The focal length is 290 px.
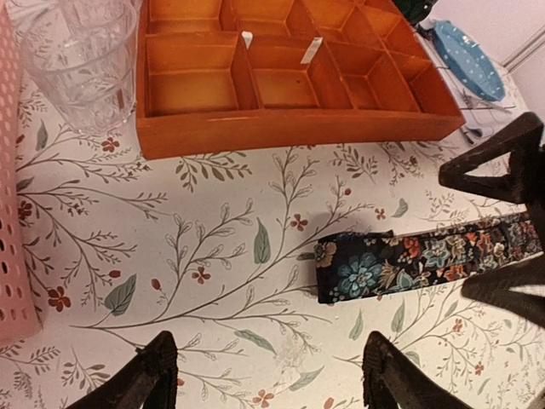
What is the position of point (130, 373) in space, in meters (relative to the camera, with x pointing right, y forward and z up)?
(-0.038, 0.064, -0.048)

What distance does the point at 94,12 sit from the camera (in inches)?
6.94

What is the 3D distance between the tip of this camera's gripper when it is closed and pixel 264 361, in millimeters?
116

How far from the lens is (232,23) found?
0.238 meters

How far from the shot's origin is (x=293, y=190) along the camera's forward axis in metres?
0.241

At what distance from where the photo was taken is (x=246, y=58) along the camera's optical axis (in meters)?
0.215

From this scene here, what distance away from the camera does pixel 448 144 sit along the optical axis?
326mm

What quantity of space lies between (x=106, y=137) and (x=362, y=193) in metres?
0.231

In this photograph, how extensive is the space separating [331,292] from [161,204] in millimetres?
138

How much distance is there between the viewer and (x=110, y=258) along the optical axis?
0.184 meters

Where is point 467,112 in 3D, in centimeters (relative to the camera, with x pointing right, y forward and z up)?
(30.8, 36.8, 13.7)

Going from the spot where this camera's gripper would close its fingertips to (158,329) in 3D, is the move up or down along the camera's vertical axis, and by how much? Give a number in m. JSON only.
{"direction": "down", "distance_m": 0.037}

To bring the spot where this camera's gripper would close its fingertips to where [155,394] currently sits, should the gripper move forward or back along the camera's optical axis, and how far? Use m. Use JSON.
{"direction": "back", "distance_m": 0.017}

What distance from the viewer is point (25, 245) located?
16.5 cm

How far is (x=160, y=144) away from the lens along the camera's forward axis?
19.6 centimetres

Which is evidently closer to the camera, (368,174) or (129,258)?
(129,258)

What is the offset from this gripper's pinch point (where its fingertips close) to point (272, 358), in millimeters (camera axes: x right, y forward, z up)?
(2, 98, -63)

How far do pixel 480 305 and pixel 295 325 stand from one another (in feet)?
0.767

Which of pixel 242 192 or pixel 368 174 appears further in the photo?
pixel 368 174

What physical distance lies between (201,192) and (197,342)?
0.112 metres

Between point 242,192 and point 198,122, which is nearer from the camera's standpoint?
point 198,122

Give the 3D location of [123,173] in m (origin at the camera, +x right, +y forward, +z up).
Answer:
(-0.113, 0.206, 0.021)

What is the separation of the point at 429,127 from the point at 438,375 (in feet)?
0.847

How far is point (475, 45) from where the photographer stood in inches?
17.95

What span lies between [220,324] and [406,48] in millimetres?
394
